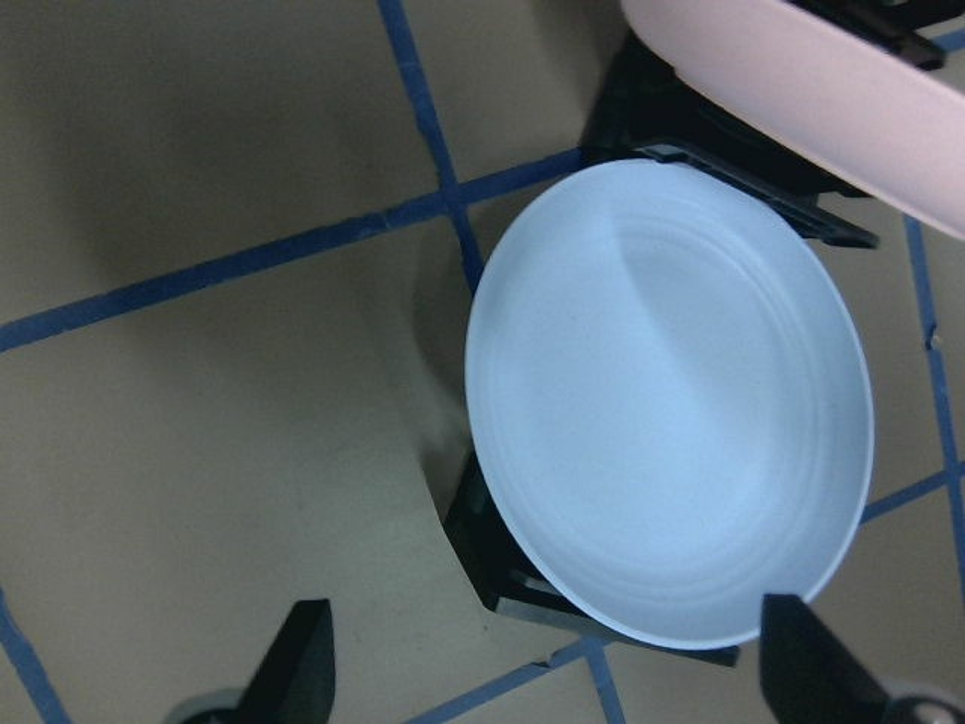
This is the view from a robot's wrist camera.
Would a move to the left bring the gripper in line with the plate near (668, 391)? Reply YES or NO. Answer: NO.
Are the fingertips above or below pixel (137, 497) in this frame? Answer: The fingertips appear below pixel (137, 497) in the frame.
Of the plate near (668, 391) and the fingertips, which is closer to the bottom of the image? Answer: The fingertips are nearer the bottom of the image than the plate near (668, 391).
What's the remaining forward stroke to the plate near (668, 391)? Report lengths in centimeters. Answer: 17.0cm or so.
